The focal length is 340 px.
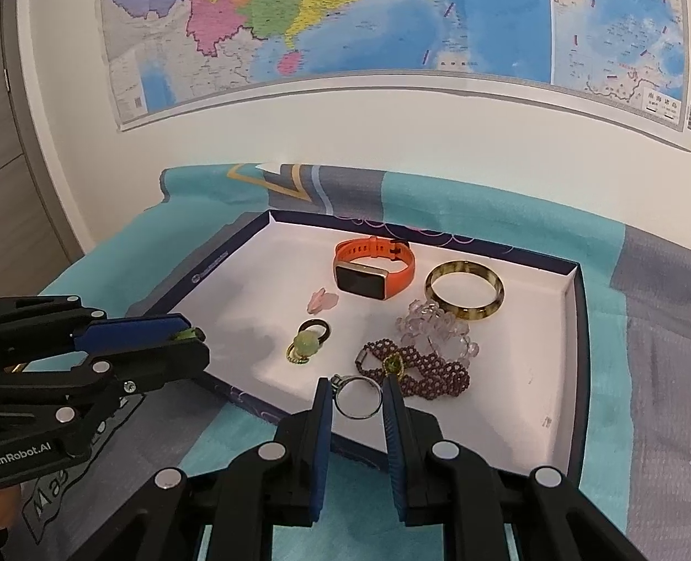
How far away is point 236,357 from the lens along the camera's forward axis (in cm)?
22.8

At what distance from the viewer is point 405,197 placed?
0.342 m

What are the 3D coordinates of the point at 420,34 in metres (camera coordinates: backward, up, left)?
(-0.251, 0.233, -0.067)

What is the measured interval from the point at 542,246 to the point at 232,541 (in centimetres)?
32.9

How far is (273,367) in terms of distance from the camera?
0.218 metres

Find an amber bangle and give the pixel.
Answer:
[465,290]

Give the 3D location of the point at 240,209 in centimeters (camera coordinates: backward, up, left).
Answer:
(-44.6, 9.9, 14.4)

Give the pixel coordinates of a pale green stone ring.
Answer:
(307,345)

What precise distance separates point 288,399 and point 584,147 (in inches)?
12.58

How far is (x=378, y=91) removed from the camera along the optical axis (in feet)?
1.016

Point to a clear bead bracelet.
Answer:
(439,331)

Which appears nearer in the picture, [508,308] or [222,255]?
[508,308]

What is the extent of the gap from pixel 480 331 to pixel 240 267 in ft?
0.711

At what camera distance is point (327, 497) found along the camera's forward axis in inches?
5.76

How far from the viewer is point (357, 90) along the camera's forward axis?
0.319 metres

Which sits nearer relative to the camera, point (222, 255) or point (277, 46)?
point (222, 255)

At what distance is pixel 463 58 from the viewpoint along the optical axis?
247 mm

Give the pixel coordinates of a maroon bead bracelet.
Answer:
[417, 364]

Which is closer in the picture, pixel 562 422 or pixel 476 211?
pixel 562 422

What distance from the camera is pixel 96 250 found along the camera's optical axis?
1.354ft

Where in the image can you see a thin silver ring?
(356, 397)

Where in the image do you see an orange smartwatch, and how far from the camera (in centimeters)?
(373,271), 24.5 centimeters

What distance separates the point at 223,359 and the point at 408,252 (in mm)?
168
